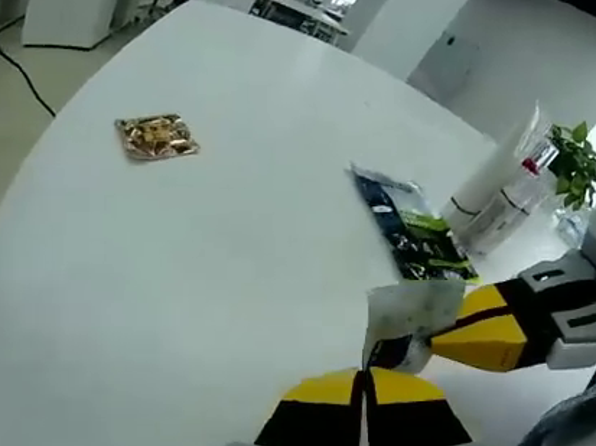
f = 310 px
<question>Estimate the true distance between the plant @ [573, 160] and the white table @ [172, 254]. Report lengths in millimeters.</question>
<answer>1229 mm</answer>
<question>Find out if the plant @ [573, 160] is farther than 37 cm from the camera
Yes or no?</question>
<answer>yes</answer>
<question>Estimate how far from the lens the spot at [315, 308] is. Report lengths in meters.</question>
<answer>0.177 m</answer>
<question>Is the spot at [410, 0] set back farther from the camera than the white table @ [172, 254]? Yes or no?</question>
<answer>yes</answer>
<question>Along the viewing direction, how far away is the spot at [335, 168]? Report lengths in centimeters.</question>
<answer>30.7 cm</answer>
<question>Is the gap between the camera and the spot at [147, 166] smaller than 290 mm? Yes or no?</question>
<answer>yes</answer>
